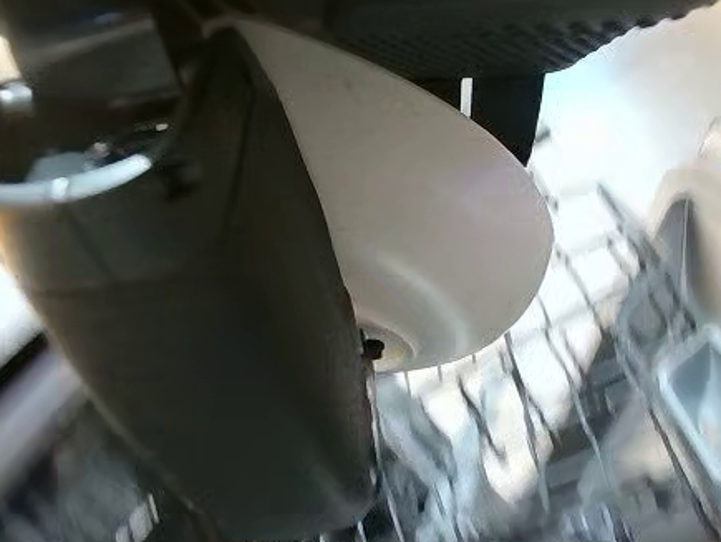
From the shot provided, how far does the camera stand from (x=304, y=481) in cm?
8.3

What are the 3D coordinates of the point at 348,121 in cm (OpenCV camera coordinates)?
(-0.2, -2.2, 7.2)

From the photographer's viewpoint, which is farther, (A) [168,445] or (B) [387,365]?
(B) [387,365]

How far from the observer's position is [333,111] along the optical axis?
71 mm

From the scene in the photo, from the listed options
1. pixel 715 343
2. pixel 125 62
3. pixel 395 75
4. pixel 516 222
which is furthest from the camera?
pixel 715 343

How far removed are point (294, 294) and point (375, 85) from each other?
31mm

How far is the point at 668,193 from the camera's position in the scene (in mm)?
433

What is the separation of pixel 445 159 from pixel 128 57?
50 millimetres

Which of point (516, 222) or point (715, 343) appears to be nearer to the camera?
point (516, 222)

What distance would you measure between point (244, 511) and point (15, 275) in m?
0.051

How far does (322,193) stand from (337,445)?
41mm

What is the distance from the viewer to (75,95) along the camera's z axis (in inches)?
2.03

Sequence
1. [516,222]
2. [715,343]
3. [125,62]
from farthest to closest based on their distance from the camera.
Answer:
[715,343], [516,222], [125,62]

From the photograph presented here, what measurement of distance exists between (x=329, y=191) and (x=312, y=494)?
0.051 metres

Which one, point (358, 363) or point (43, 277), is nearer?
point (43, 277)

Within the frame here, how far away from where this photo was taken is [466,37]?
6.2 centimetres

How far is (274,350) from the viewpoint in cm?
6.6

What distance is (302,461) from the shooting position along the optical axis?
8.0cm

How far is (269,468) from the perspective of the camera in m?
0.079

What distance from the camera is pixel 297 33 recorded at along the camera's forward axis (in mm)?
62

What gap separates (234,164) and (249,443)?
0.138 ft

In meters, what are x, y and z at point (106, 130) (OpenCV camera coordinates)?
(-0.025, -0.014, 0.051)

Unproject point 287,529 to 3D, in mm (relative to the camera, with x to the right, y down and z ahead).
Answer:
(-13, 45, 89)
